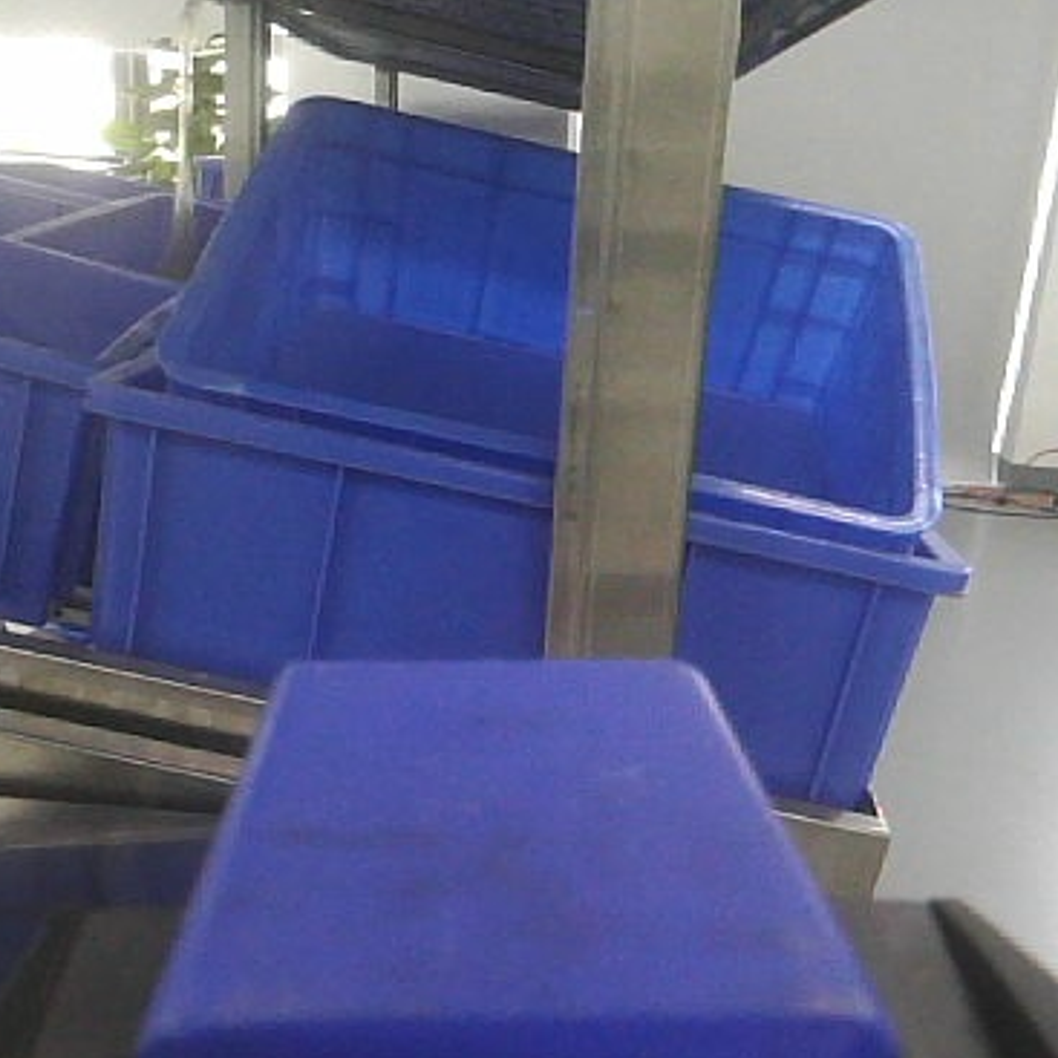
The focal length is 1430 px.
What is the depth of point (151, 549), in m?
0.777
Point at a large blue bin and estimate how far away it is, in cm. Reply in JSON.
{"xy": [517, 1056], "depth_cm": 7.2}
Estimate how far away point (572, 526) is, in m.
0.692
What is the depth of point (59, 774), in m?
0.750
